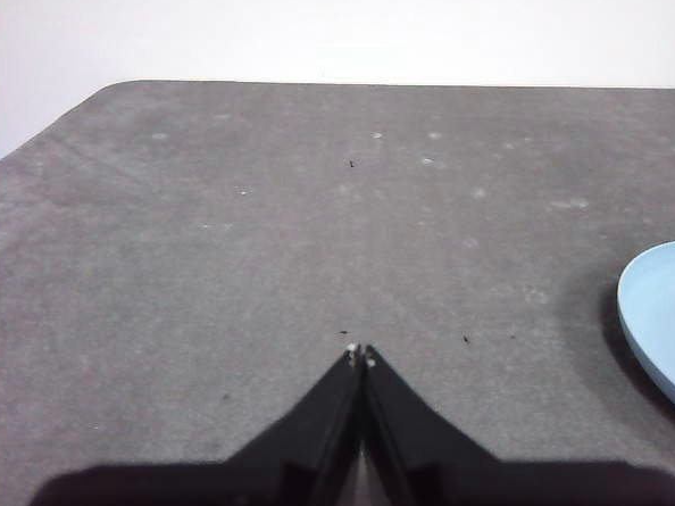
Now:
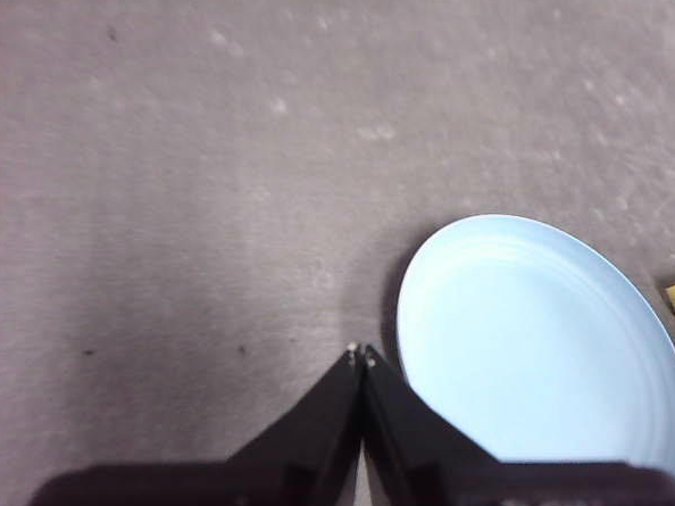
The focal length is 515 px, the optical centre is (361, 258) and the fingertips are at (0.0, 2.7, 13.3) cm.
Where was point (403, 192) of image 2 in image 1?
[607, 241]
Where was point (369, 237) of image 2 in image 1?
[578, 270]
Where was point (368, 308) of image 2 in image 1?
[588, 320]
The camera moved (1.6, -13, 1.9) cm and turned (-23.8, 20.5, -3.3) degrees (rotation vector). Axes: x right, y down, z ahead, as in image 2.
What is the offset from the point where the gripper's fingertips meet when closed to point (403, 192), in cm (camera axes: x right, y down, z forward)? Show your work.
In image 1: (607, 241)
Lens distortion: small
With the camera's turn undone = (607, 241) rotated by (23.8, -20.5, 3.3) degrees = (424, 32)
Parallax in y = 32 − 192 = -160 px
Pixels from centre = 32 − 258 = -226 px
Depth = (focal length × move down − pixels from centre × move ahead) / parallax = (515 × (-13) − (-226) × 1.9) / (-160) = (-6695 − (-429.4)) / (-160) = -6265.6 / (-160) = 39.2 cm
Right of the camera = (x − centre x) × depth / focal length = (403 − 361) × 39.2 / 515 = 3.2 cm
Down from the camera = (y − centre y) × depth / focal length = (192 − 258) × 39.2 / 515 = -5.0 cm
From the fingertips = (right, down, depth) − fingertips = (3.2, -5.0, 39.2) − (0.0, 2.7, 13.3) = (3.2, -7.7, 25.9) cm
Would the fingertips close on that exact spot? no
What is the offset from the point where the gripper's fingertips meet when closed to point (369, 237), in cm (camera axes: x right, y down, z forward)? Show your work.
In image 1: (578, 270)
Lens distortion: small
With the camera's turn undone = (578, 270) rotated by (23.8, -20.5, 3.3) degrees = (393, 59)
Parallax in y = 59 − 237 = -178 px
Pixels from centre = 59 − 258 = -199 px
Depth = (focal length × move down − pixels from centre × move ahead) / parallax = (515 × (-13) − (-199) × 1.9) / (-178) = (-6695 − (-378.1)) / (-178) = -6316.9 / (-178) = 35.5 cm
Right of the camera = (x − centre x) × depth / focal length = (369 − 361) × 35.5 / 515 = 0.6 cm
Down from the camera = (y − centre y) × depth / focal length = (237 − 258) × 35.5 / 515 = -1.4 cm
From the fingertips = (right, down, depth) − fingertips = (0.6, -1.4, 35.5) − (0.0, 2.7, 13.3) = (0.6, -4.1, 22.2) cm
Would the fingertips close on that exact spot? no
